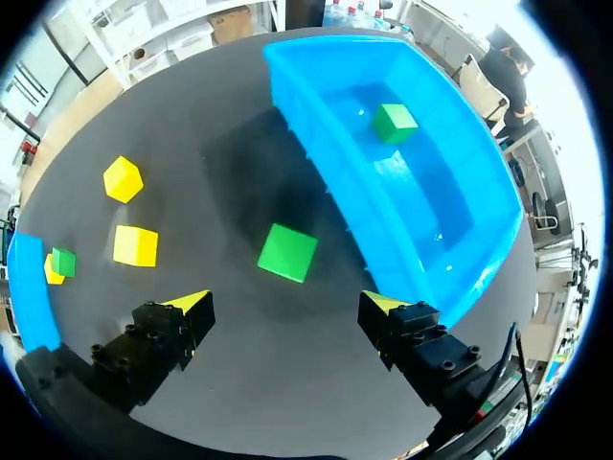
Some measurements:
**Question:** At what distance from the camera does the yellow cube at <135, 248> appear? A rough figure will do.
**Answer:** 120 mm

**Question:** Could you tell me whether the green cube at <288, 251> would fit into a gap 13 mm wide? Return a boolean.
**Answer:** false

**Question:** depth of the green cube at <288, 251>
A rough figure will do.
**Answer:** 123 mm

